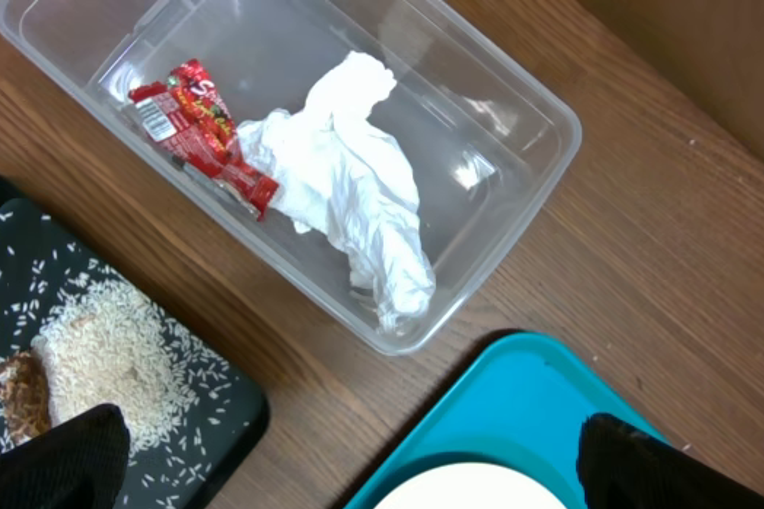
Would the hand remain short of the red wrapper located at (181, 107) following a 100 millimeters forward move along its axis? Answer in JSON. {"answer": true}
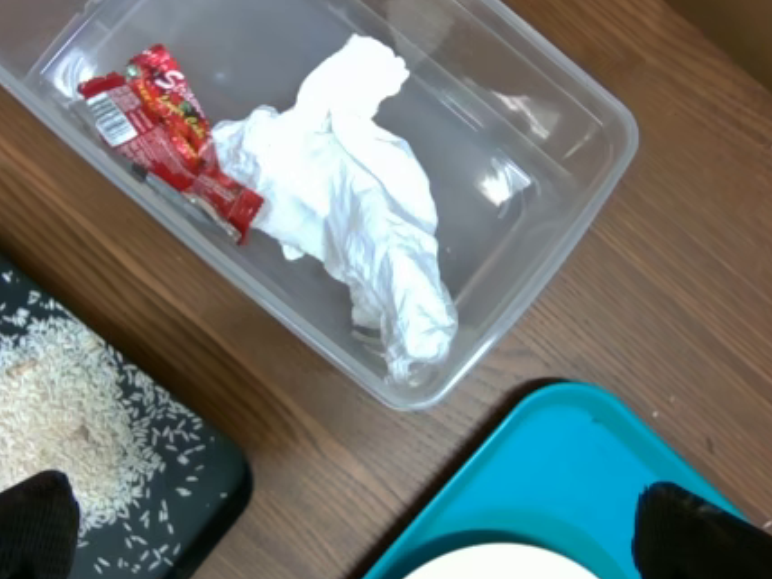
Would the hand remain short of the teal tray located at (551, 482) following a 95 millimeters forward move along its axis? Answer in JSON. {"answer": true}
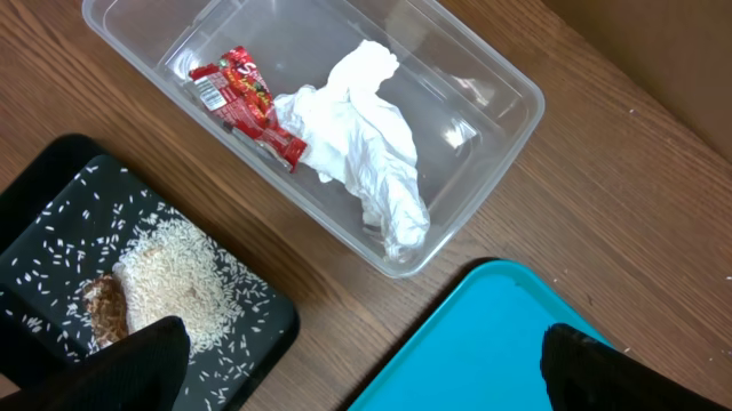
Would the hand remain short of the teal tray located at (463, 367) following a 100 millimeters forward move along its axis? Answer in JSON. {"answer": true}
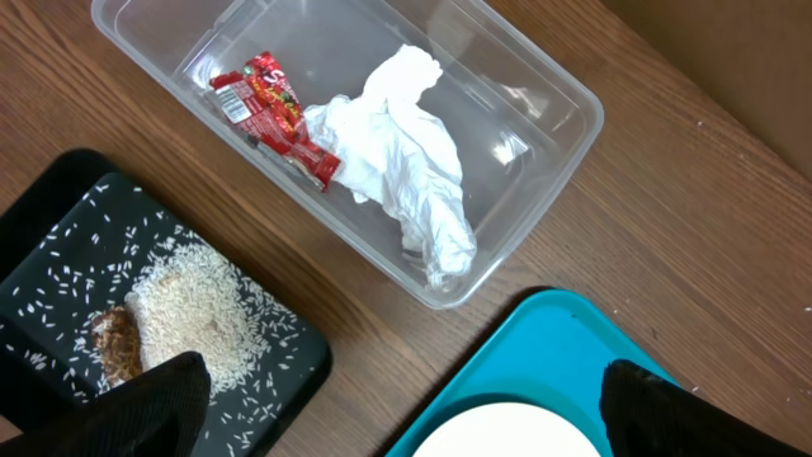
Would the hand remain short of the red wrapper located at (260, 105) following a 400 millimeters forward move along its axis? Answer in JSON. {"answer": false}
